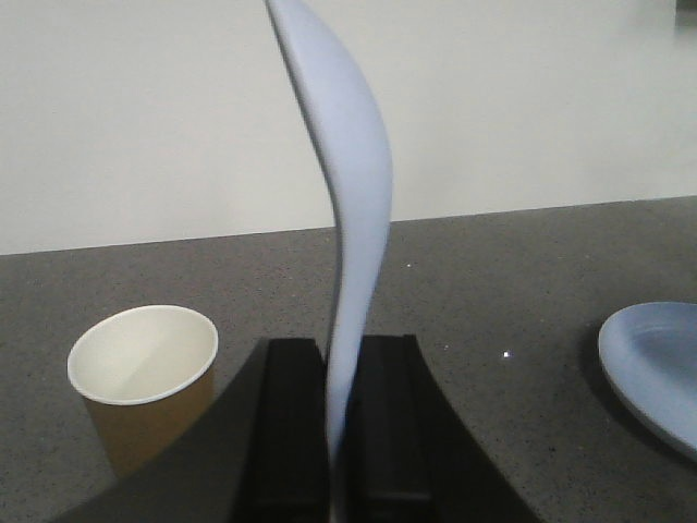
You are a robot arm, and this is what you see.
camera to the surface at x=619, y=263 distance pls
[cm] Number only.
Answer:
69.5
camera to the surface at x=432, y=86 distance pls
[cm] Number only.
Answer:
70.0
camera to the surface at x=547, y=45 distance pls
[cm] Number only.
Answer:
70.9
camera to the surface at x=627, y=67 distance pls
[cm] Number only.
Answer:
75.2
